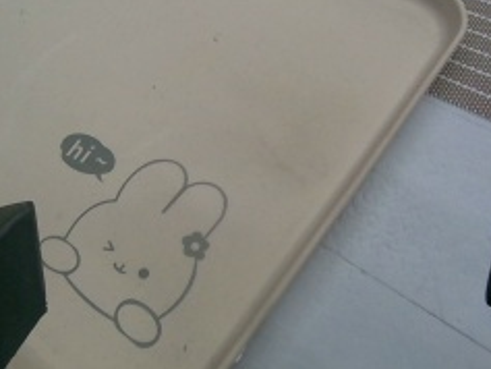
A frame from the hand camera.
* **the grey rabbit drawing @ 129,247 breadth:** 0.069 metres
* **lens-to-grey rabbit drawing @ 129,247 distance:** 0.190 metres
